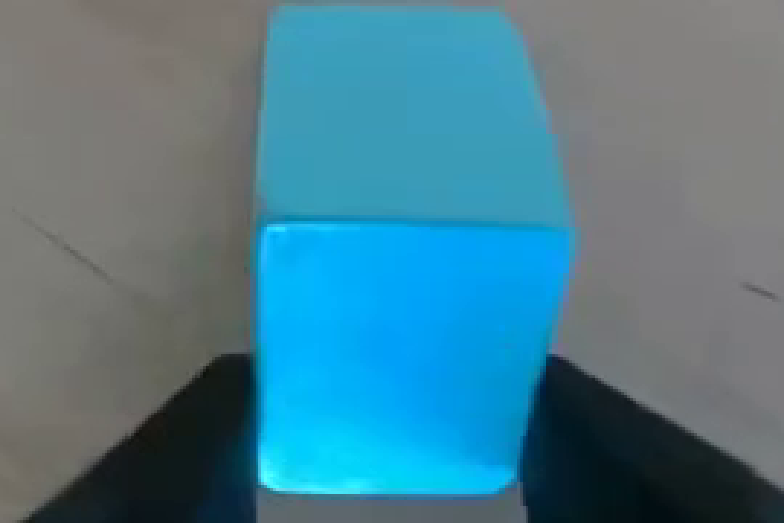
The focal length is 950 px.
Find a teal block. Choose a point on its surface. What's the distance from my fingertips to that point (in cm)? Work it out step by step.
Where the fingertips would meet: pixel (401, 392), depth ≈ 10.9 cm
Teal block: pixel (407, 239), depth ≈ 8.5 cm
Ahead = object depth - fingertip depth = 8.5 - 10.9 = -2.4 cm
Right of the fingertips ≈ -0.2 cm
Down from the fingertips ≈ -1.8 cm
Straight-line distance = √(ahead² + right² + down²) = √((-2.4)² + (-0.2)² + (-1.8)²) = 3.0 cm
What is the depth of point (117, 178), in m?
0.120
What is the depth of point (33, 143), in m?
0.121
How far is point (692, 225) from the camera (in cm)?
11.9
